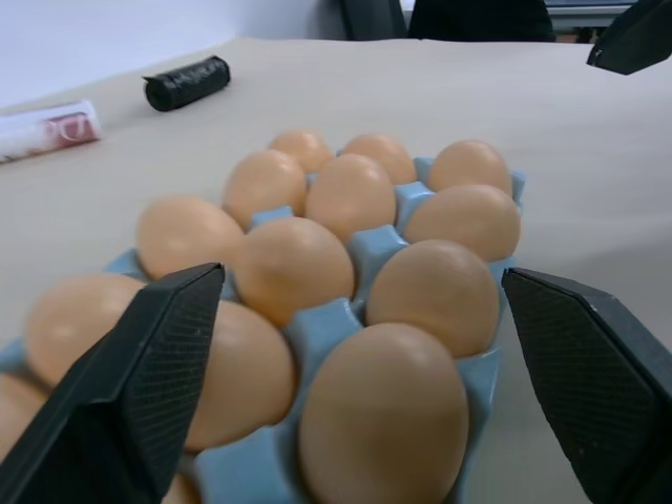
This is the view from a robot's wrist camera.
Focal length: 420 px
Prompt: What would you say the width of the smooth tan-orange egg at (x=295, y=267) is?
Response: I'd estimate 40 millimeters.

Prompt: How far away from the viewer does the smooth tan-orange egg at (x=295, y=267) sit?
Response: The camera is 138 millimeters from the smooth tan-orange egg at (x=295, y=267).

